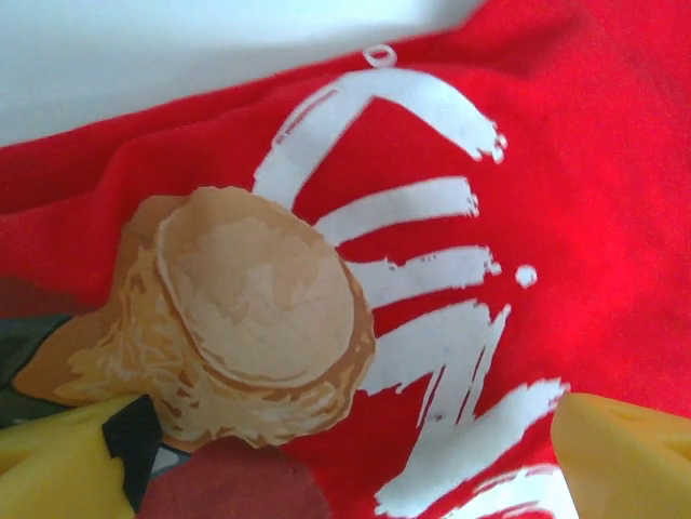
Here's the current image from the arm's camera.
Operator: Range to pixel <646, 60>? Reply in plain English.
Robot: Close to 132 mm.
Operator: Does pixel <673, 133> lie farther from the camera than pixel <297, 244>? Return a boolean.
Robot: true
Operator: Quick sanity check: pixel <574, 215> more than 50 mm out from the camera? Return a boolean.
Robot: true
